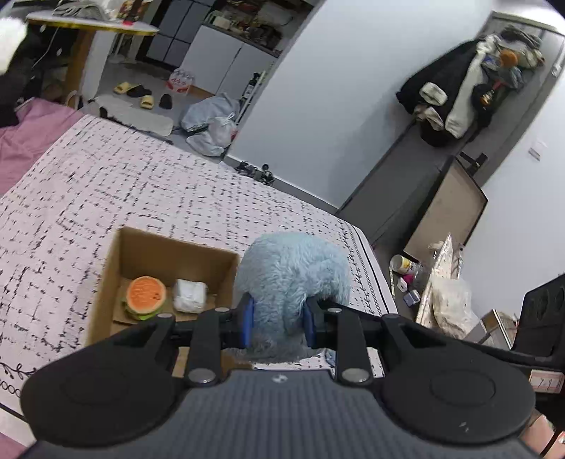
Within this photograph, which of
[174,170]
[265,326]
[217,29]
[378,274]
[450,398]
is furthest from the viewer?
[217,29]

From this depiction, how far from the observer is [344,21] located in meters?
1.053

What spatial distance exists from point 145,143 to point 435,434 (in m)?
0.708

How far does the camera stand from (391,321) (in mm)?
92

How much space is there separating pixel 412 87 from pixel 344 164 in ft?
2.315

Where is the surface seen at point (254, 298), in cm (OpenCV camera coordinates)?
(-1.2, 3.2, 13.3)

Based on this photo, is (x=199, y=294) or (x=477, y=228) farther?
(x=477, y=228)

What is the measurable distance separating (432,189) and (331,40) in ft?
3.302

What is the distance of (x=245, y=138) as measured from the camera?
1.547 meters

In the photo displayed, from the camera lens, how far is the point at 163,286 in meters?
0.305

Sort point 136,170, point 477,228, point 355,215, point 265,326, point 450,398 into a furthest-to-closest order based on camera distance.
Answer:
point 355,215 → point 477,228 → point 136,170 → point 265,326 → point 450,398

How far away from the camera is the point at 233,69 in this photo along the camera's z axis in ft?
7.174

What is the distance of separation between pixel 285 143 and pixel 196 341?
1.625 meters

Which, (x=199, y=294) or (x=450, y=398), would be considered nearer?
(x=450, y=398)

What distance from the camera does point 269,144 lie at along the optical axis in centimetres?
158.0

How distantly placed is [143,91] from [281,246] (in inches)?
87.28

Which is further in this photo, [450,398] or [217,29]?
[217,29]

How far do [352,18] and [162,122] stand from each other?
4.558 feet

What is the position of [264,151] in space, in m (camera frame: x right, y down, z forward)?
(-0.092, -0.537, 1.612)

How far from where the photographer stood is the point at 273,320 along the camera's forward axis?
0.127 m

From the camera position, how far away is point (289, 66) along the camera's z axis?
4.092 ft

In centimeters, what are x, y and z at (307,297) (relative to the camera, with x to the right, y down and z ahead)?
(1.5, 3.2, 13.5)

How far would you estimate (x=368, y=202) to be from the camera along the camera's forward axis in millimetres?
1651
